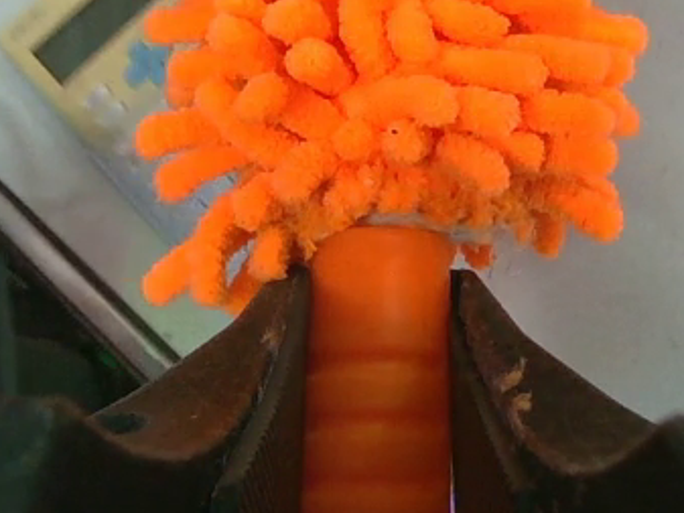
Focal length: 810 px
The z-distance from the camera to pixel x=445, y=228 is 13.0 cm.
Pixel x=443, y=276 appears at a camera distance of 13.1 cm.
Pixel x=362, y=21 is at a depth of 12.6 cm.
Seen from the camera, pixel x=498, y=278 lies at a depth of 27.9 cm.
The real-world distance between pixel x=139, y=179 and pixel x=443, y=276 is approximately 18.9 cm.
